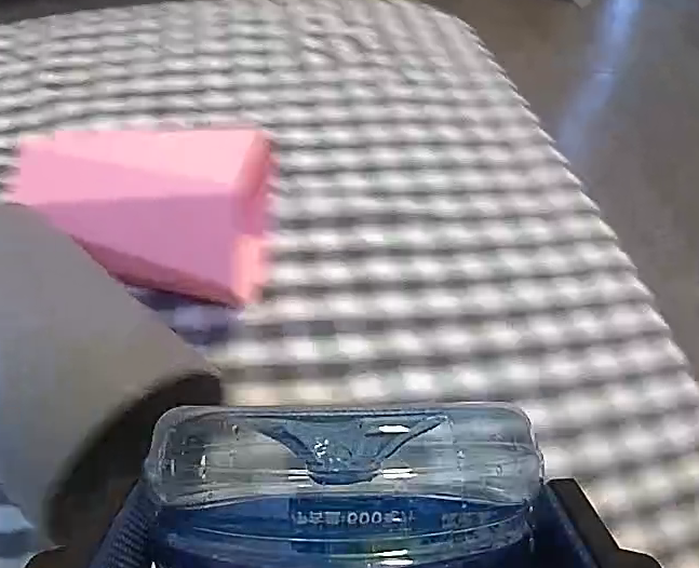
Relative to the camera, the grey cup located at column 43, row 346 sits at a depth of 16.2 centimetres.
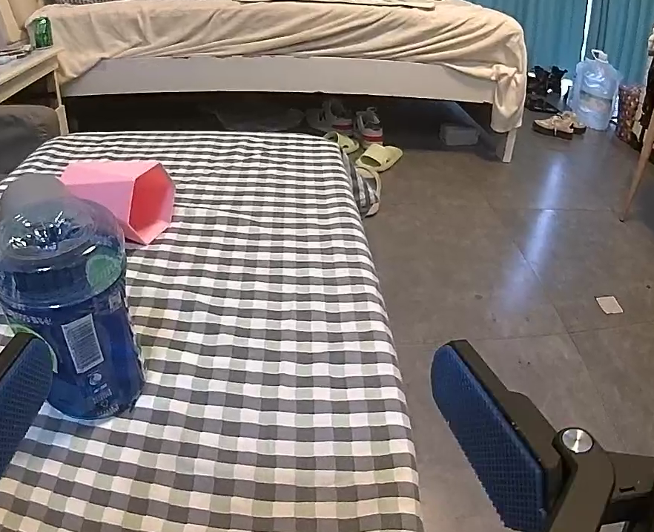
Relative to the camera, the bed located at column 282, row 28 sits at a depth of 147.9 centimetres.
